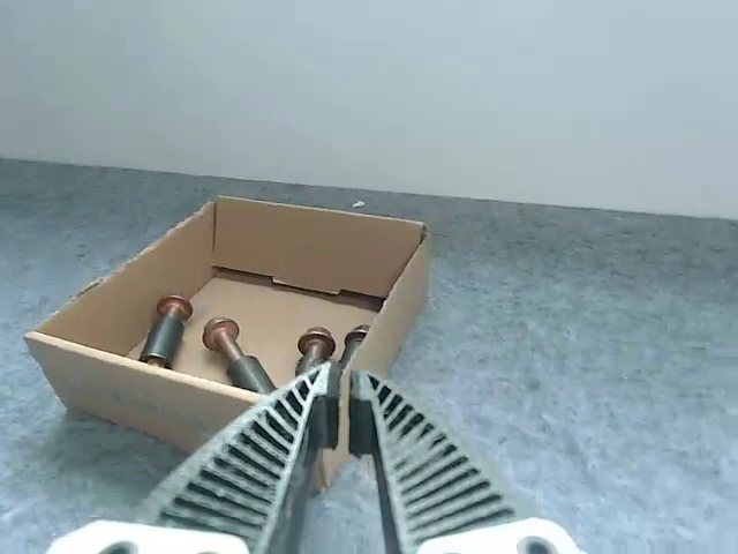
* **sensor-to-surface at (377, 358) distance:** 252 mm
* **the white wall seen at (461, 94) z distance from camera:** 406 mm
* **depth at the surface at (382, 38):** 401 mm
